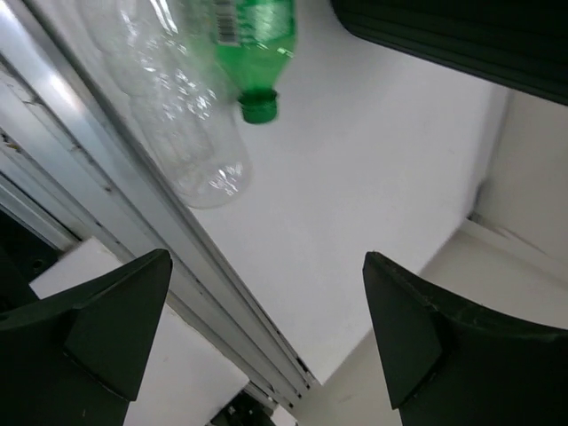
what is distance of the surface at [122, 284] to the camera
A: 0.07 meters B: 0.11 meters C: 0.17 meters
B: 0.11 meters

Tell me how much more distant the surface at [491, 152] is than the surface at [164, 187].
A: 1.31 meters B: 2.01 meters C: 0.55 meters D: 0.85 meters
C: 0.55 meters

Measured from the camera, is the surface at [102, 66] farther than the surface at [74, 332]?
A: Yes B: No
A: Yes

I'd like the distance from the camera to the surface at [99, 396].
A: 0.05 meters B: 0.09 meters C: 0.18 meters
B: 0.09 meters

